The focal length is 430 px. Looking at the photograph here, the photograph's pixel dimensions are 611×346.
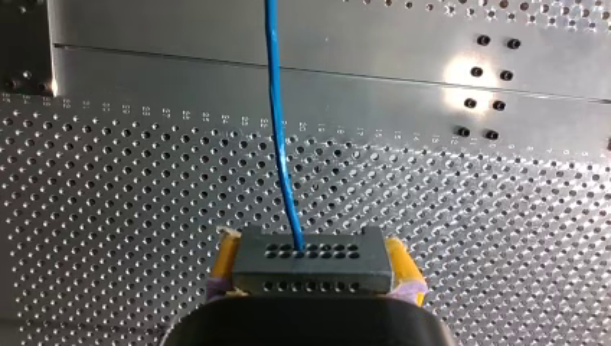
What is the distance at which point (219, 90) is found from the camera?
1.434 ft

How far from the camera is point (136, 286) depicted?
1.653 ft

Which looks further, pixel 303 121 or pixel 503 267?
pixel 503 267

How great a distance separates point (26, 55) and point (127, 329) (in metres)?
0.32

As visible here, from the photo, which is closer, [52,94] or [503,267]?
[52,94]

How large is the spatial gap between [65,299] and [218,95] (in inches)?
11.90

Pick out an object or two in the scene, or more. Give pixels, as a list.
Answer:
- dark connector [313,253]

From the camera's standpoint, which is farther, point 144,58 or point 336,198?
point 336,198

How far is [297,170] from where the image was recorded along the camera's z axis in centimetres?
46.6

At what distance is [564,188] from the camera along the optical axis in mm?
471

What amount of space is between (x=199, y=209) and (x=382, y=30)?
265mm

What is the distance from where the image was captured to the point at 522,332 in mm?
528

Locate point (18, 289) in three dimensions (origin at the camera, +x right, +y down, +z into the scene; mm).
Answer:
(-335, 120, 503)

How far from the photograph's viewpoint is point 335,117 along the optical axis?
446mm

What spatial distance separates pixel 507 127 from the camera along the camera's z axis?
450mm

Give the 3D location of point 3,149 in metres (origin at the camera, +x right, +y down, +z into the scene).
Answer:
(-0.317, -0.038, 0.454)

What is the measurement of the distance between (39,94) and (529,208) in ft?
1.72

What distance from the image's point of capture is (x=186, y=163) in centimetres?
46.0
